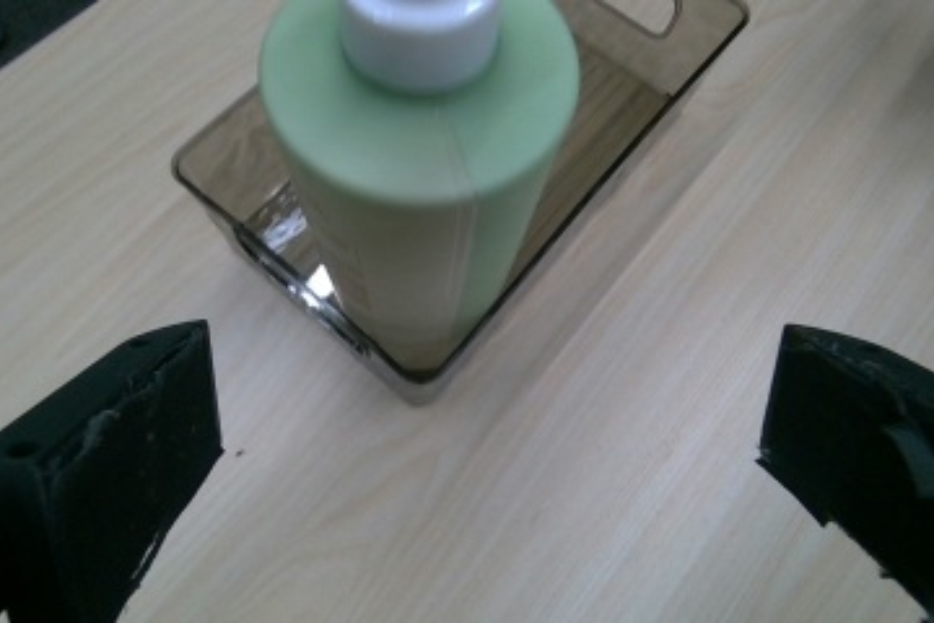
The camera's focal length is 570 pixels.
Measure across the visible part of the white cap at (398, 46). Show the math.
Physical size ≈ 3.3 cm
Endpoints: (346, 46), (494, 46)
Size in the image = 494 - 346 = 148 px
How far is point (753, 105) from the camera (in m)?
0.36
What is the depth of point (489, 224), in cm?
14.8
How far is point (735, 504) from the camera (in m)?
0.29
